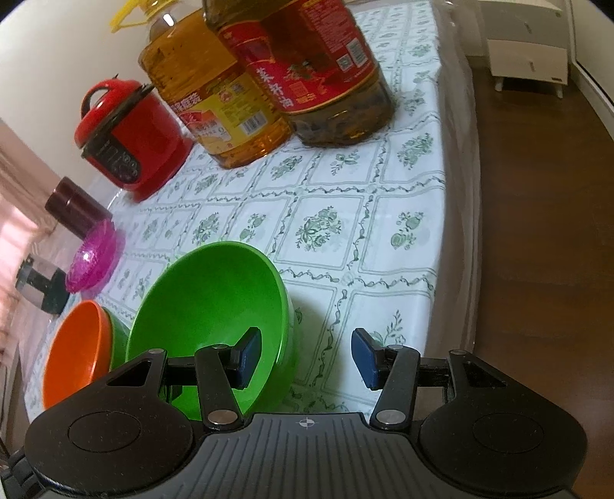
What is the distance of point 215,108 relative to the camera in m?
0.355

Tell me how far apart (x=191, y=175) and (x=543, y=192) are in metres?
1.035

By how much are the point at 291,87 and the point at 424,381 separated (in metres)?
0.321

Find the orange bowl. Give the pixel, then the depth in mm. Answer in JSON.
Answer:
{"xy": [73, 352], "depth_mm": 263}

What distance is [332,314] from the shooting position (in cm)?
23.2

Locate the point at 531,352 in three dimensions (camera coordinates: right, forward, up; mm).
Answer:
(565, 529, -218)

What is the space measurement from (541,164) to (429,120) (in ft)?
2.854

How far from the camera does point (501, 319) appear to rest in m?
0.608

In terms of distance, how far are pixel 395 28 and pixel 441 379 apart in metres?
0.803

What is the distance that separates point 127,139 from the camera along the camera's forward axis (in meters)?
0.456

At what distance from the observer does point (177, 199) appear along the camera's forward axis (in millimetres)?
482

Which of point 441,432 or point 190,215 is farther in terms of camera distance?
point 190,215

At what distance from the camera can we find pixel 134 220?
21.13 inches

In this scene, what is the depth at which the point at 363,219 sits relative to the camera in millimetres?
267

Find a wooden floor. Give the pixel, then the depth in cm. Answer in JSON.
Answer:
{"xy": [537, 230], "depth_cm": 65.4}

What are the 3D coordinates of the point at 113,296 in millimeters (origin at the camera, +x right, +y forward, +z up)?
(-340, 420, -54)

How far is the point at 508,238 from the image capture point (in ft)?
2.272

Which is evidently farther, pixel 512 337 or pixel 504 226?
pixel 504 226

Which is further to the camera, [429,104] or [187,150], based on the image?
[187,150]
